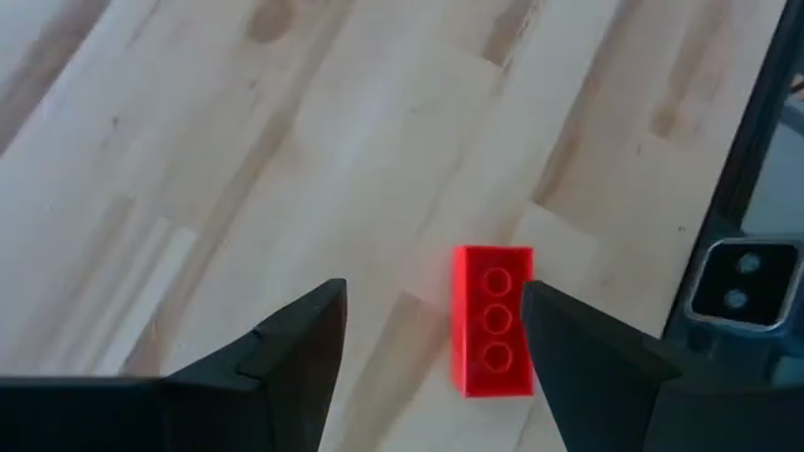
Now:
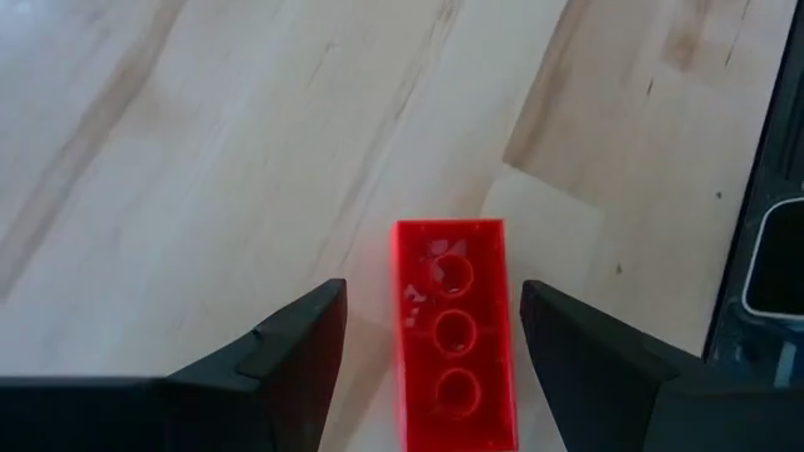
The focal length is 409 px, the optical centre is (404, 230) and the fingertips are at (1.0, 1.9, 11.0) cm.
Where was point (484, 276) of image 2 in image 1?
[518, 284]
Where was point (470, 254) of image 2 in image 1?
[510, 269]
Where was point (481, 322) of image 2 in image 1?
[515, 313]
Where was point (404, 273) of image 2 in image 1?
[470, 283]
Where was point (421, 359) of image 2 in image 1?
[475, 335]
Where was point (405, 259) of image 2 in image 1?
[467, 271]
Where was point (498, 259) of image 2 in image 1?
[528, 273]
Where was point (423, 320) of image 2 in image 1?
[477, 311]
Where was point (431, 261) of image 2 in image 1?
[484, 273]
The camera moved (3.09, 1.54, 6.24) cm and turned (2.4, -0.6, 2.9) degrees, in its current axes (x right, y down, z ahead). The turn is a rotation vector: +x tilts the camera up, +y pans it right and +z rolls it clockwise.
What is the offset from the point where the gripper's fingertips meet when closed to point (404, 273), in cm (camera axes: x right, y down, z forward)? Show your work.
Match in image 1: (470, 283)
Lens distortion: small
Without the rotation = (470, 283) rotated by (-2.4, 0.6, -2.9) degrees = (478, 297)
Disparity in x = 478 - 404 = 74 px
Pixels from centre = 478 - 404 = 74 px
Depth = (focal length × move right - pixels from centre × move ahead) / disparity = (409 × 3.09 - 74 × 6.24) / 74 = (1263.81 - 461.76) / 74 = 802.05 / 74 = 10.8 cm
Right of the camera = (x - centre x) × depth / focal length = (404 - 404) × 10.8 / 409 = 0.0 cm
Down from the camera = (y - centre y) × depth / focal length = (273 - 230) × 10.8 / 409 = 1.1 cm
From the fingertips = (right, down, depth) - fingertips = (0.0, 1.1, 10.8) - (1.0, 1.9, 11.0) = (-1.0, -0.8, -0.2) cm
Between the fingers? yes
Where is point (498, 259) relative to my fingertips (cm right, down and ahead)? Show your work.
Match in image 1: (528, 273)
Lens distortion: small
Without the rotation = (528, 273) rotated by (-2.4, 0.6, -2.9) degrees = (536, 284)
Disparity in x = 536 - 498 = 38 px
Pixels from centre = 536 - 404 = 132 px
Depth = (focal length × move right - pixels from centre × move ahead) / disparity = (409 × 3.09 - 132 × 6.24) / 38 = (1263.81 - 823.68) / 38 = 440.13 / 38 = 11.6 cm
Right of the camera = (x - centre x) × depth / focal length = (498 - 404) × 11.6 / 409 = 2.7 cm
Down from the camera = (y - centre y) × depth / focal length = (259 - 230) × 11.6 / 409 = 0.8 cm
From the fingertips = (right, down, depth) - fingertips = (2.7, 0.8, 11.6) - (1.0, 1.9, 11.0) = (1.7, -1.1, 0.6) cm
Between the fingers? maybe
